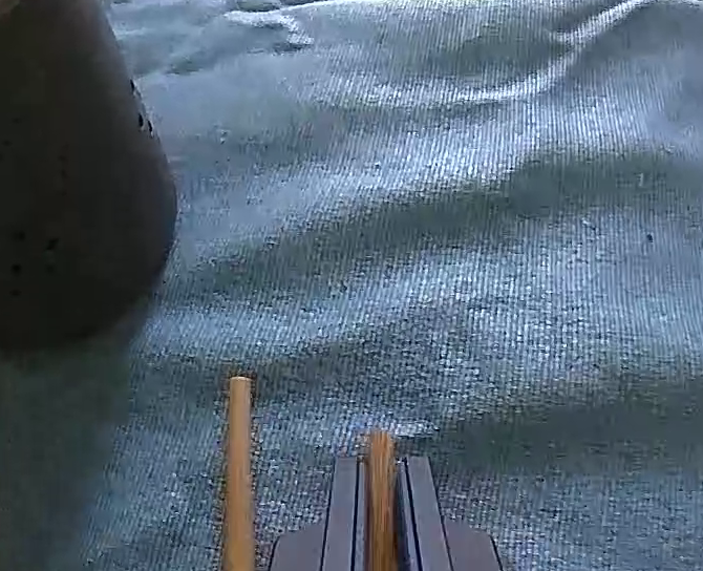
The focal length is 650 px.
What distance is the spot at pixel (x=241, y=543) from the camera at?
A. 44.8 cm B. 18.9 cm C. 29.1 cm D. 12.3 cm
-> D.
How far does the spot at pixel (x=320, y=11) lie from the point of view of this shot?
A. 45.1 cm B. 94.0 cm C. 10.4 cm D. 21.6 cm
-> D.
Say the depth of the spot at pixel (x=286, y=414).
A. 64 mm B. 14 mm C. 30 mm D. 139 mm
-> D.
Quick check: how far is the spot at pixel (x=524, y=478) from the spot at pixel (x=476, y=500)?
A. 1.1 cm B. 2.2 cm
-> A.
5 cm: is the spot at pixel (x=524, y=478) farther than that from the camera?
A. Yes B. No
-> A.
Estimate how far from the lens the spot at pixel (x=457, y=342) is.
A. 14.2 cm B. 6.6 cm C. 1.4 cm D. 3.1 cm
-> A.
